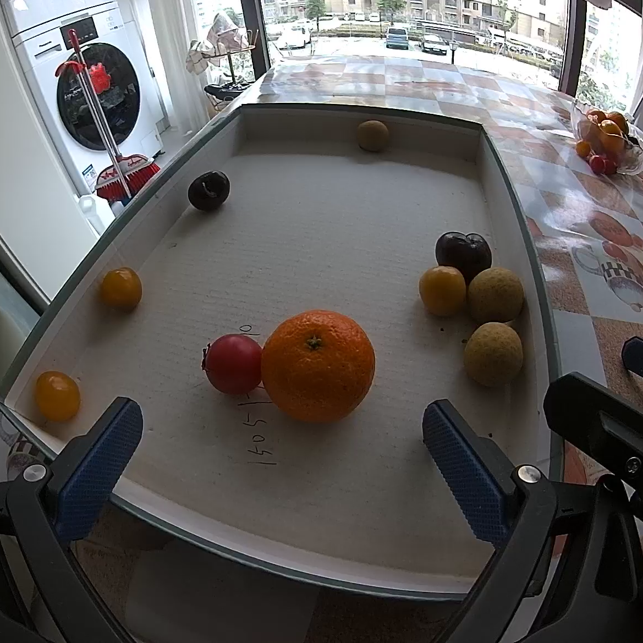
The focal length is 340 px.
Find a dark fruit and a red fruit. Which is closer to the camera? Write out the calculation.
Dark fruit: at (209, 190), depth ≈ 20.2 cm
Red fruit: at (230, 363), depth ≈ 11.7 cm
Compare the depths: 11.7 < 20.2
Answer: red fruit
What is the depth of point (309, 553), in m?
0.090
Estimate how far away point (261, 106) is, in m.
0.258
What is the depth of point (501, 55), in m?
1.802
